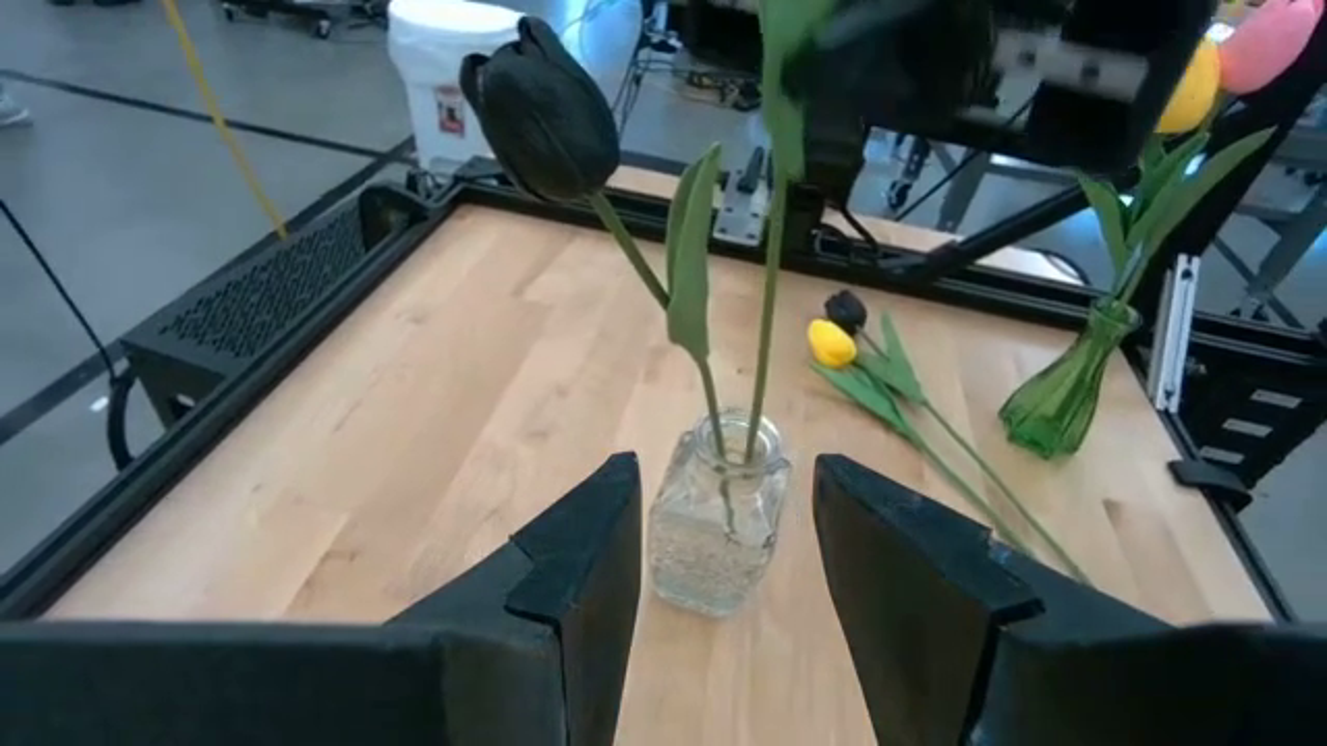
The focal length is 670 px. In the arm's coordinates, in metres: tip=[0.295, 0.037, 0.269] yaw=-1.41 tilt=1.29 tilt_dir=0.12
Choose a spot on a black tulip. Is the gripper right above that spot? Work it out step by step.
Black tulip: pixel (544, 125)
Going straight down, the gripper lands: below the image
Gap right in the image ≈ -0.046 m
Gap up in the image ≈ 0.102 m
Image right, in the arm's axes = (cos(yaw), sin(yaw)) = (cos(-1.41), sin(-1.41)) = (0.160, -0.987)
Image up, in the arm's axes = (-sin(yaw), cos(yaw)) = (0.987, 0.160)
Move = gap right * image right + gap up * image up = -0.046 * (0.160, -0.987) + 0.102 * (0.987, 0.160) = (0.093, 0.062) m
Target = tip + move = (0.295, 0.037) + (0.093, 0.062) = (0.388, 0.099) m
Distance to move = sqrt(0.093^2 + 0.062^2) = 0.112 m
Lined up (within 0.02 m)? 0.112 >= 0.02, so no
